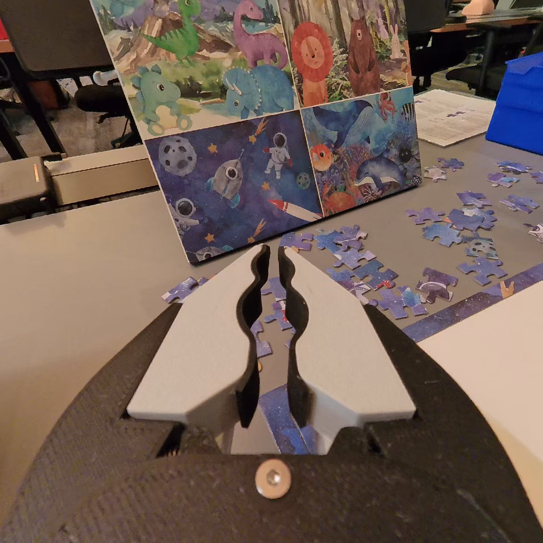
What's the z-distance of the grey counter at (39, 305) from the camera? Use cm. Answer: Looks like 25.6 cm.
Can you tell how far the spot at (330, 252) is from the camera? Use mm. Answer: 290 mm or so.
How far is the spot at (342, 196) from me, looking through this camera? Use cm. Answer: I'd estimate 33.2 cm.
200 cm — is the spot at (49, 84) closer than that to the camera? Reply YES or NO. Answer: NO
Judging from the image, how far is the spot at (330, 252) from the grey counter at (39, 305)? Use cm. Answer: Straight line: 26.0 cm.
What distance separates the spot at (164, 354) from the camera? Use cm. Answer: It's 7.8 cm away.
